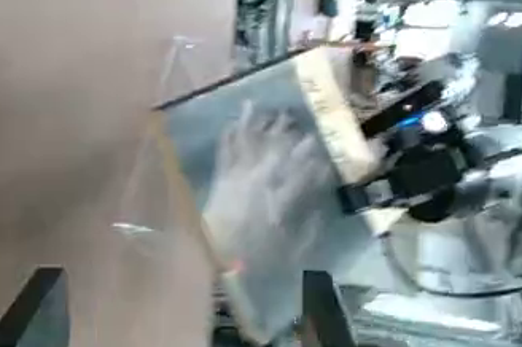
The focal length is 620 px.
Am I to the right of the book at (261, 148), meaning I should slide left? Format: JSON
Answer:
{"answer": false}
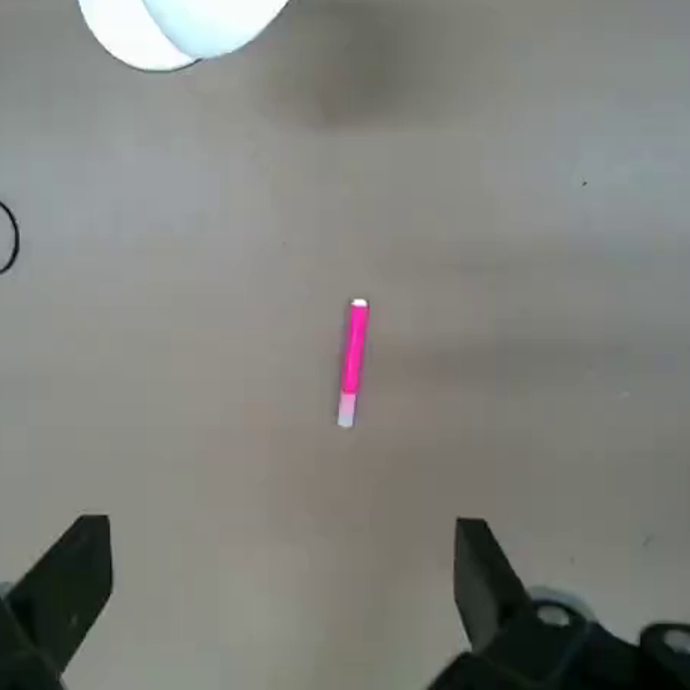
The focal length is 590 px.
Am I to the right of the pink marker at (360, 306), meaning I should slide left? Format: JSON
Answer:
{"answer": false}
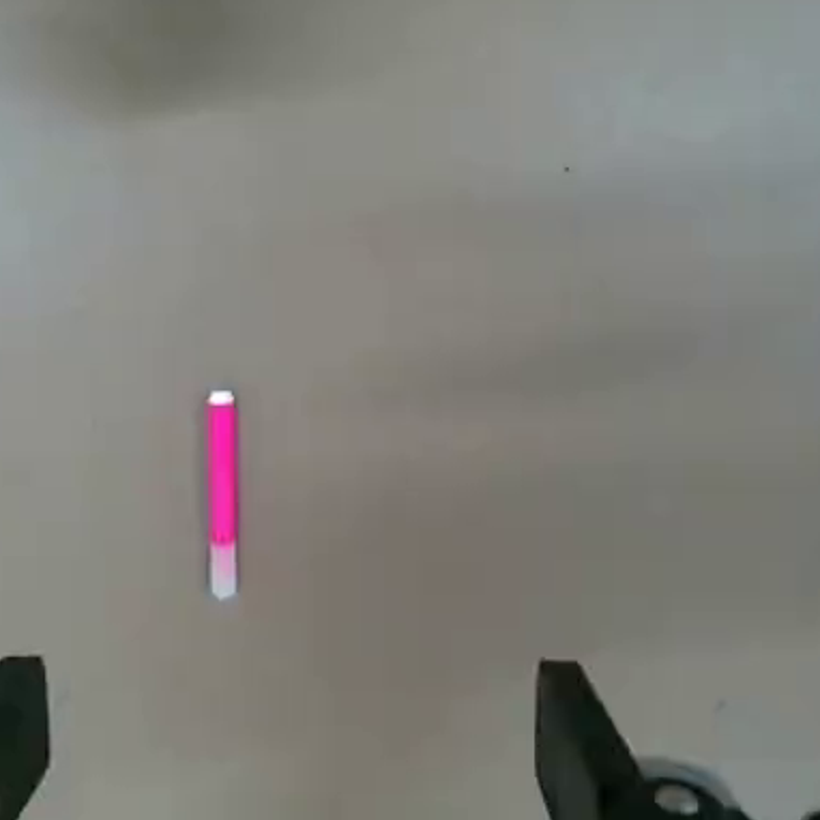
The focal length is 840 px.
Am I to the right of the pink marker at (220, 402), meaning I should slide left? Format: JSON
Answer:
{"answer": true}
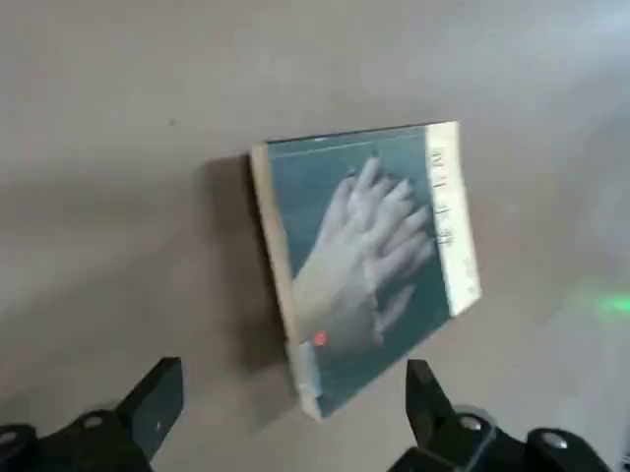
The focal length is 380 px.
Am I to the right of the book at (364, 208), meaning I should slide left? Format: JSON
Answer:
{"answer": false}
